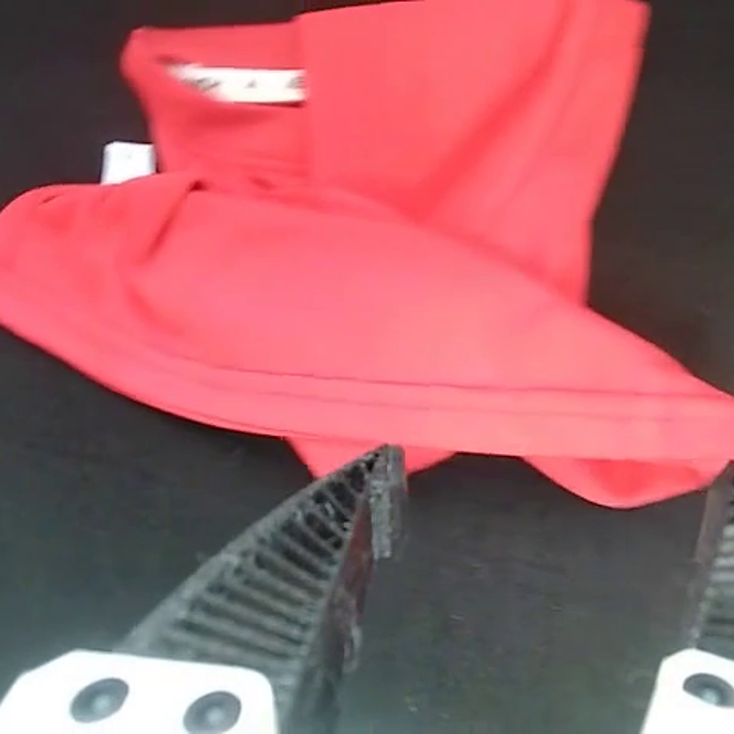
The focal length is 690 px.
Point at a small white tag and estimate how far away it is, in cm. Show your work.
Location: (224, 83)
Edge pixels: (185, 81), (305, 88)
Span in pixels = √((305 − 185)² + (88 − 81)²) = 120 px
Physical span ≈ 4.5 cm
Distance = focal length × physical span ÷ span in pixels = 690 × 4.5 ÷ 120 = 25.9 cm
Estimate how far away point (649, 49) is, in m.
0.249
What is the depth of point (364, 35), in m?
0.248
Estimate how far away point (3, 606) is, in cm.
25.6
